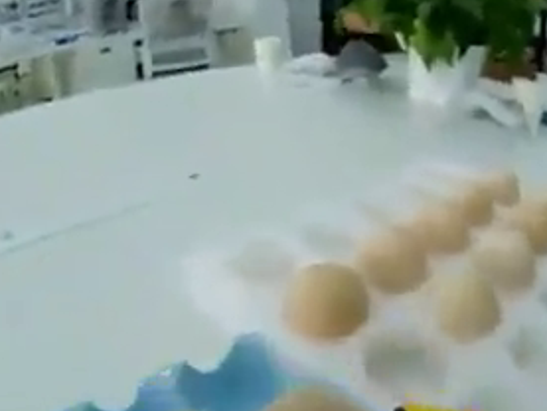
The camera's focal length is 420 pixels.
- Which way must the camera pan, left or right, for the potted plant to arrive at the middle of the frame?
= right
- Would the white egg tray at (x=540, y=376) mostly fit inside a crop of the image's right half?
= yes
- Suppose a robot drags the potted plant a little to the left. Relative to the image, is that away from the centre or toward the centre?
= toward the centre
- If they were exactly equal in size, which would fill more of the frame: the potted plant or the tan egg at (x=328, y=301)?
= the tan egg
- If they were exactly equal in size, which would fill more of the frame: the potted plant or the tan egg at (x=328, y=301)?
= the tan egg
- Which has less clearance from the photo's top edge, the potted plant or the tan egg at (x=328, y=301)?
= the potted plant
